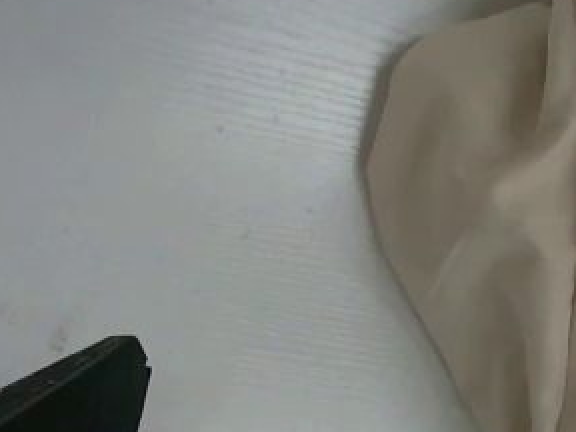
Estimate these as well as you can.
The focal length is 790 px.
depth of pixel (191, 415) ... 33.6 cm
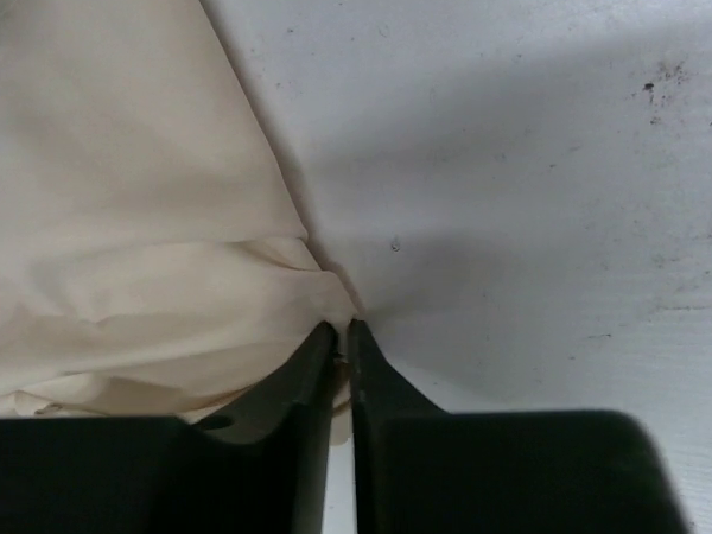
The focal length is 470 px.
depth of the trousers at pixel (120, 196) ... 15.4 cm
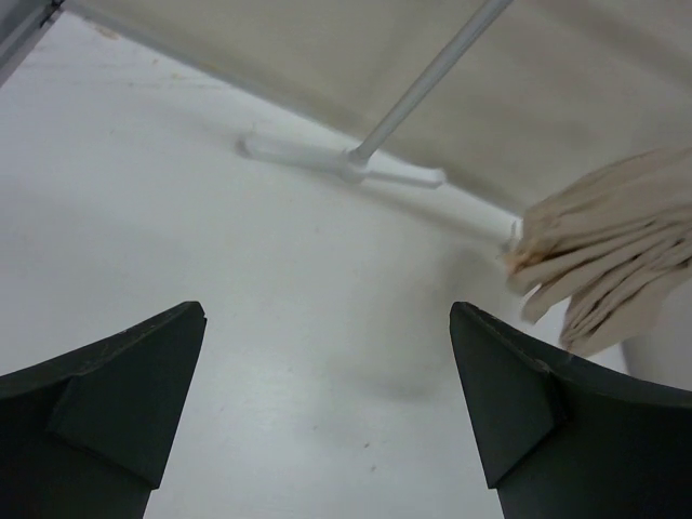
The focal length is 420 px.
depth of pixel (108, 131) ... 53.0 cm
